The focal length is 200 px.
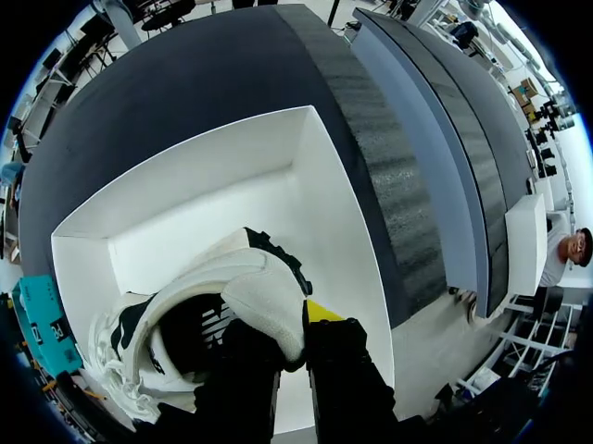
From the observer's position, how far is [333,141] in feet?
0.966

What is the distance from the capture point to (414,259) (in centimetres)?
30.0

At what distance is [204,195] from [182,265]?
0.360 ft

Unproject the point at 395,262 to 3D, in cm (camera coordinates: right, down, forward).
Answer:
(16.8, 6.0, 29.4)

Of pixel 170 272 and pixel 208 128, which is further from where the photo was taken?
pixel 208 128

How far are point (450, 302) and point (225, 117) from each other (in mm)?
1896

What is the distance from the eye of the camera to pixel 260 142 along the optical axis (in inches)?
7.15

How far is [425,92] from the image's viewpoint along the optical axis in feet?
1.290

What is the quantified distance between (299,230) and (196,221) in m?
0.151

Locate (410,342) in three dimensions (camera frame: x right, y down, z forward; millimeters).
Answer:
(888, 897, 1121)

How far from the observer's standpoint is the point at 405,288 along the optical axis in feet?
0.965

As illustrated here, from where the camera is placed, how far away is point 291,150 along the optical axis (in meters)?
0.225

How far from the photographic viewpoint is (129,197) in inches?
6.36

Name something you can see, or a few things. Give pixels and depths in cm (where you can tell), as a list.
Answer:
- box floor [220,215]: 26.5 cm
- shoe [240,286]

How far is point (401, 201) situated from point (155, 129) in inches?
18.49

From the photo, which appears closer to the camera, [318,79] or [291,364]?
[291,364]

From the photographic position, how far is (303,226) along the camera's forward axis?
27.5 centimetres

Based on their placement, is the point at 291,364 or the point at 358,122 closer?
the point at 291,364
